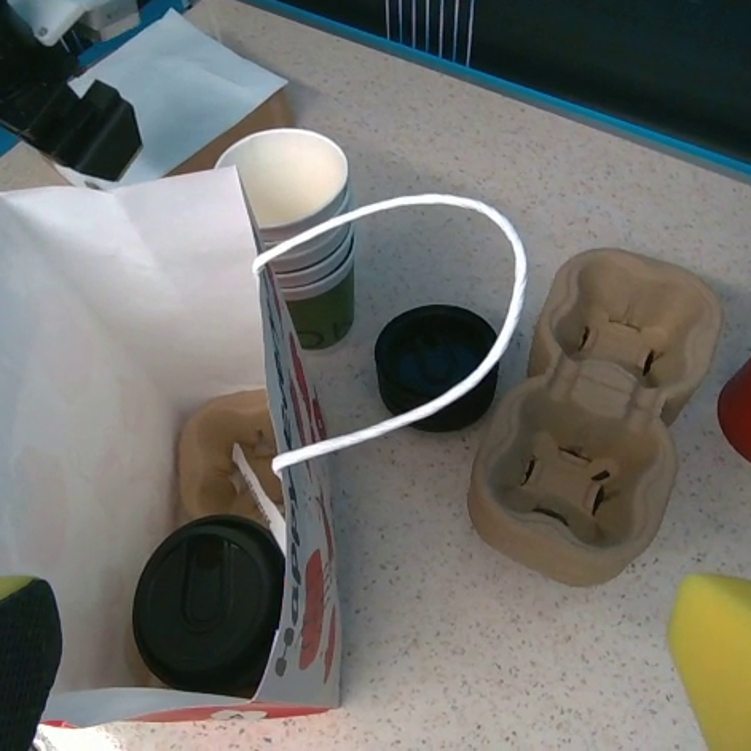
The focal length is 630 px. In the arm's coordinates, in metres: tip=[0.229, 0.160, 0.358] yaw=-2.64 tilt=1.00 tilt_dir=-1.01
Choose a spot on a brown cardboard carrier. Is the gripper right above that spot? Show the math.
Brown cardboard carrier: pixel (217, 452)
Where the gripper would land: (412, 710)
Offset right in the image ≈ -0.132 m
Offset up in the image ≈ 0.167 m
Image right, in the arm's axes = (cos(yaw), sin(yaw)) = (cos(-2.64), sin(-2.64)) = (-0.877, -0.481)
Image up, in the arm's axes = (-sin(yaw), cos(yaw)) = (0.481, -0.877)
Move = offset right × image right + offset up × image up = -0.132 × (-0.877, -0.481) + 0.167 × (0.481, -0.877) = (0.196, -0.083) m
Target = tip + move = (0.229, 0.160) + (0.196, -0.083) = (0.425, 0.077) m
Distance to move = √(0.196² + (-0.083)²) = 0.213 m
Lined up (within 0.02 m)? 0.213 ≥ 0.02, so no
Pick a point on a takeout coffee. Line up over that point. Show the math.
Takeout coffee: pixel (208, 598)
Where the gripper would land: (412, 710)
Offset right in the image ≈ -0.097 m
Offset up in the image ≈ 0.045 m
Image right, in the arm's axes = (cos(yaw), sin(yaw)) = (cos(-2.64), sin(-2.64)) = (-0.877, -0.481)
Image up, in the arm's axes = (-sin(yaw), cos(yaw)) = (0.481, -0.877)
Move = offset right × image right + offset up × image up = -0.097 × (-0.877, -0.481) + 0.045 × (0.481, -0.877) = (0.107, 0.007) m
Target = tip + move = (0.229, 0.160) + (0.107, 0.007) = (0.336, 0.167) m
Distance to move = √(0.107² + 0.007²) = 0.107 m
Lined up already (within 0.02 m)? 0.107 ≥ 0.02, so no
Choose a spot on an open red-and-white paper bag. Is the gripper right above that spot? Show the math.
Open red-and-white paper bag: pixel (62, 386)
Where the gripper would land: (412, 710)
Offset right in the image ≈ -0.167 m
Offset up in the image ≈ 0.139 m
Image right, in the arm's axes = (cos(yaw), sin(yaw)) = (cos(-2.64), sin(-2.64)) = (-0.877, -0.481)
Image up, in the arm's axes = (-sin(yaw), cos(yaw)) = (0.481, -0.877)
Move = offset right × image right + offset up × image up = -0.167 × (-0.877, -0.481) + 0.139 × (0.481, -0.877) = (0.213, -0.042) m
Target = tip + move = (0.229, 0.160) + (0.213, -0.042) = (0.442, 0.118) m
Distance to move = √(0.213² + (-0.042)²) = 0.217 m
Lined up (within 0.02 m)? 0.217 ≥ 0.02, so no
